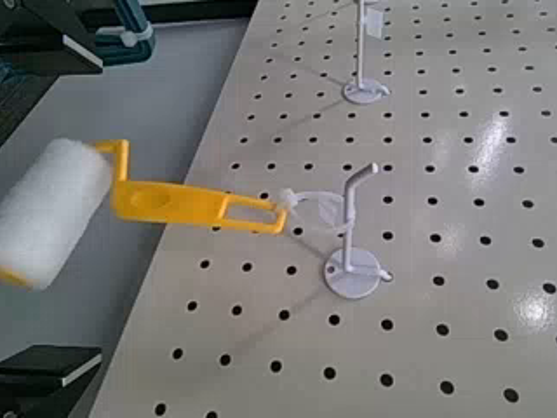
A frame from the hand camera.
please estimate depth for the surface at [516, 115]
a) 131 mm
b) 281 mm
b) 281 mm
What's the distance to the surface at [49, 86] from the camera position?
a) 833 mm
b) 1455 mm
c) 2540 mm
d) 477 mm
d) 477 mm
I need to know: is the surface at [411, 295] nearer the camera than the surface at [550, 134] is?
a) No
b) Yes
b) Yes
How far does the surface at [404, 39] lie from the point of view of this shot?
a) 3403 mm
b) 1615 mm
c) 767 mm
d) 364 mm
d) 364 mm
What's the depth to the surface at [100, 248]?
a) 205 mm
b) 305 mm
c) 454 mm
b) 305 mm
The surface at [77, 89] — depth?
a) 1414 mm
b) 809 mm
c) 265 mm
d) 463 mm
d) 463 mm
